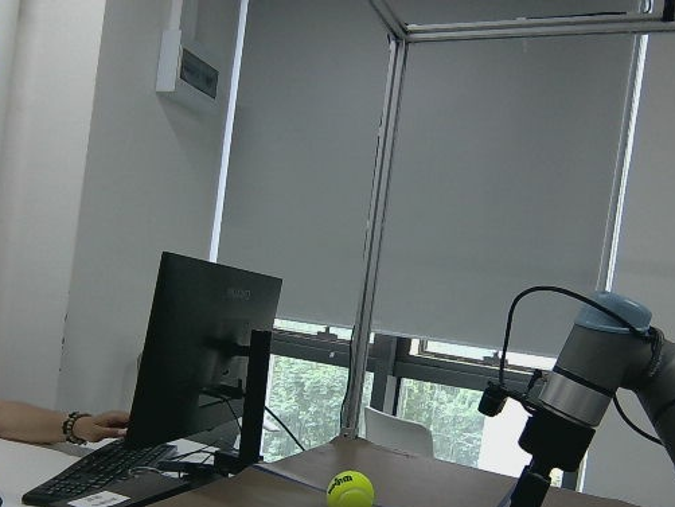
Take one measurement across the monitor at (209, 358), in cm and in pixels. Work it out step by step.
Real span ≈ 31.6 cm
Edges: (195, 435), (228, 266)
Span in pixels = √((228 − 195)² + (435 − 266)²) = 172 px
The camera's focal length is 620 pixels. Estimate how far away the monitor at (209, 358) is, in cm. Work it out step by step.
Depth = focal length × real span ÷ span in pixels = 620 × 31.6 ÷ 172 = 113.9 cm
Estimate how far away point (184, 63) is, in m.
2.46
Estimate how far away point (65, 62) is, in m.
2.08
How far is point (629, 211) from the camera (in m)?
2.25
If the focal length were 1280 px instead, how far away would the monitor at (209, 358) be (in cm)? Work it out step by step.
Depth = focal length × real span ÷ span in pixels = 1280 × 31.6 ÷ 172 = 235.2 cm
